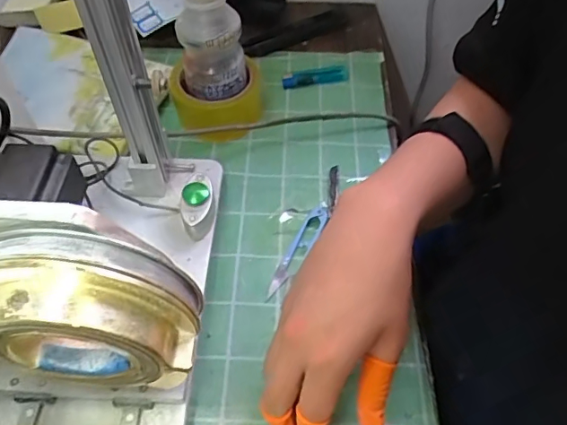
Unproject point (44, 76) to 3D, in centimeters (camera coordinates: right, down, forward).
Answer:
(-26.9, -15.3, 56.1)

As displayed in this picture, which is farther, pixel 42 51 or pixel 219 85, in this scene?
pixel 42 51

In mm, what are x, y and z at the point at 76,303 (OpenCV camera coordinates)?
(-93, 41, 224)

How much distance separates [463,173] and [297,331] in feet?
0.562

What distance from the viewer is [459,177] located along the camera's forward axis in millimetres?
367

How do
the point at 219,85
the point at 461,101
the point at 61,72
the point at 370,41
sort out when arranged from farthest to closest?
the point at 370,41
the point at 61,72
the point at 219,85
the point at 461,101

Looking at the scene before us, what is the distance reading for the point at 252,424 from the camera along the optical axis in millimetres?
377

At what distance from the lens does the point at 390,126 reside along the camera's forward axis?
0.559 m

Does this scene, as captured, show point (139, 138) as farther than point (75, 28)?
No

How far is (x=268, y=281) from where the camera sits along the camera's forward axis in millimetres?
447

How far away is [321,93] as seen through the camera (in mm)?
596

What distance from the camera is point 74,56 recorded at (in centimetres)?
57.4

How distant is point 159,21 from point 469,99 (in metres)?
0.379

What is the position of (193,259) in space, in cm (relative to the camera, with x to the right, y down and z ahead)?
(-7.9, 4.1, 43.7)

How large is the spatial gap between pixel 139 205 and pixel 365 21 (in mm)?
399

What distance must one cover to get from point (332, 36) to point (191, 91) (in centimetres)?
22.8

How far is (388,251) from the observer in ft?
1.031

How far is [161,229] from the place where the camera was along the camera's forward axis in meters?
0.454

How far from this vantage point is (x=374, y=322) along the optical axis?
304 mm

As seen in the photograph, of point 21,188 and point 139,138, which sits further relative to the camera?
point 139,138

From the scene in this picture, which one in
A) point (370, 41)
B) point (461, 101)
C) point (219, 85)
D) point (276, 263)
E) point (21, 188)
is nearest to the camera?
point (21, 188)

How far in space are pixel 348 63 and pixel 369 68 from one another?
27 millimetres

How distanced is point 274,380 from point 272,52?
17.03 inches
